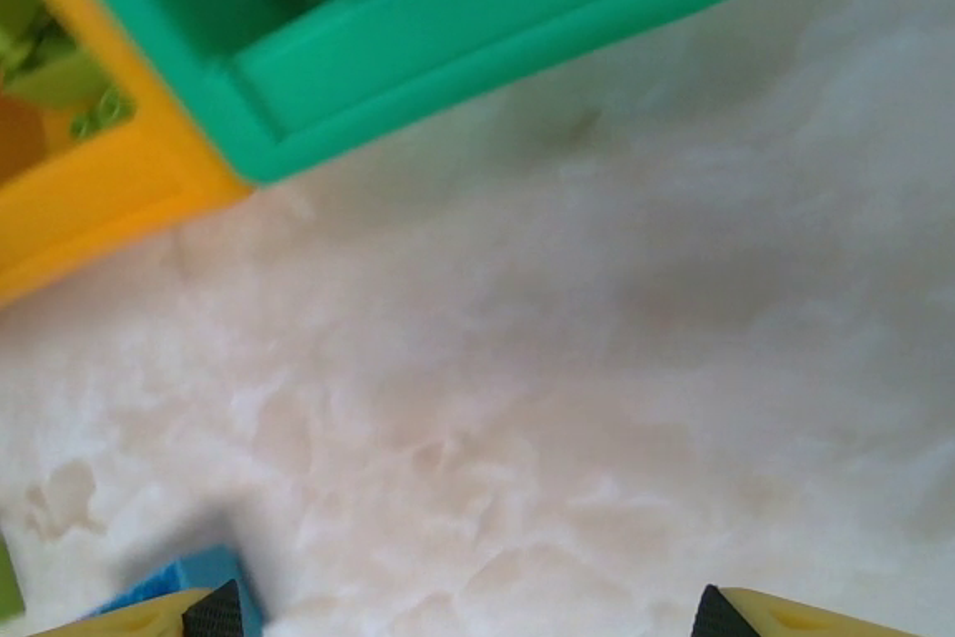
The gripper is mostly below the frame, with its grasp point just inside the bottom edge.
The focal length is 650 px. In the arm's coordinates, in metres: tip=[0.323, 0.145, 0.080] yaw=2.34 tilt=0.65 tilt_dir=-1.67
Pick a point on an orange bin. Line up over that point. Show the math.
Orange bin: at (32, 201)
Where the gripper would land: (593, 528)
Offset right in the picture ≈ -0.143 m
Offset up in the picture ≈ 0.087 m
Picture right, in the arm's axes = (cos(yaw), sin(yaw)) = (cos(2.34), sin(2.34)) = (-0.696, 0.718)
Picture up, in the arm's axes = (-sin(yaw), cos(yaw)) = (-0.718, -0.696)
Move = offset right · picture right + offset up · picture up = -0.143 · (-0.696, 0.718) + 0.087 · (-0.718, -0.696) = (0.037, -0.163) m
Goal = tip + move = (0.323, 0.145) + (0.037, -0.163) = (0.360, -0.018) m
Length of the move = √(0.037² + (-0.163)²) = 0.167 m
Lined up to begin with (within 0.02 m)? 0.167 ≥ 0.02, so no
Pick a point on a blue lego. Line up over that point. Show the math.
Blue lego: at (208, 568)
Where the gripper would land: (593, 528)
Offset right in the picture ≈ -0.109 m
Offset up in the picture ≈ -0.018 m
Picture right, in the arm's axes = (cos(yaw), sin(yaw)) = (cos(2.34), sin(2.34)) = (-0.696, 0.718)
Picture up, in the arm's axes = (-sin(yaw), cos(yaw)) = (-0.718, -0.696)
Move = offset right · picture right + offset up · picture up = -0.109 · (-0.696, 0.718) + (-0.018) · (-0.718, -0.696) = (0.089, -0.066) m
Goal = tip + move = (0.323, 0.145) + (0.089, -0.066) = (0.412, 0.079) m
Length of the move = √(0.089² + (-0.066)²) = 0.111 m
Lined up to begin with (within 0.02 m)? 0.111 ≥ 0.02, so no
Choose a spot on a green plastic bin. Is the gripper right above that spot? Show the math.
Green plastic bin: at (292, 73)
Where the gripper would land: (593, 528)
Offset right in the picture ≈ -0.053 m
Offset up in the picture ≈ 0.102 m
Picture right, in the arm's axes = (cos(yaw), sin(yaw)) = (cos(2.34), sin(2.34)) = (-0.696, 0.718)
Picture up, in the arm's axes = (-sin(yaw), cos(yaw)) = (-0.718, -0.696)
Move = offset right · picture right + offset up · picture up = -0.053 · (-0.696, 0.718) + 0.102 · (-0.718, -0.696) = (-0.036, -0.109) m
Goal = tip + move = (0.323, 0.145) + (-0.036, -0.109) = (0.287, 0.036) m
Length of the move = √((-0.036)² + (-0.109)²) = 0.115 m
Lined up (within 0.02 m)? 0.115 ≥ 0.02, so no
